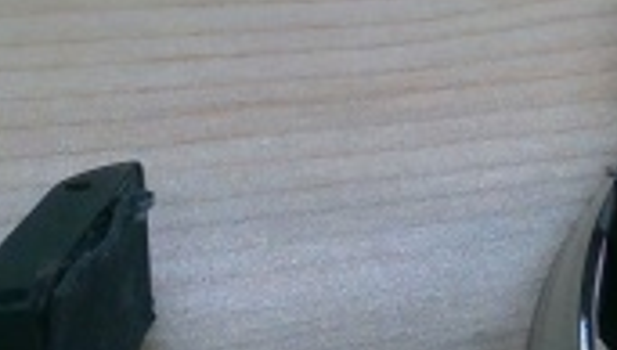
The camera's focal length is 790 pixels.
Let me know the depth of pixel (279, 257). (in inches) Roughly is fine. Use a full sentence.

From where the picture was taken, pixel (279, 257) is about 5 in away.

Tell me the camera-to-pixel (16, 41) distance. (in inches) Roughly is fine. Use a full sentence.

In camera coordinates, pixel (16, 41) has a depth of 5 in.

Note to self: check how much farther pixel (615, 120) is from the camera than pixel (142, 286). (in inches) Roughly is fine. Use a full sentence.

Relative to the camera, pixel (615, 120) is deeper than pixel (142, 286) by 2 in.

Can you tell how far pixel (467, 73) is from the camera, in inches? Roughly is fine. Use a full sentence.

The camera sees pixel (467, 73) at a depth of 5 in.

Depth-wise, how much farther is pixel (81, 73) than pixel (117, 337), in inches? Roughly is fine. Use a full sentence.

Pixel (81, 73) is more remote from the camera than pixel (117, 337) by 2 in.

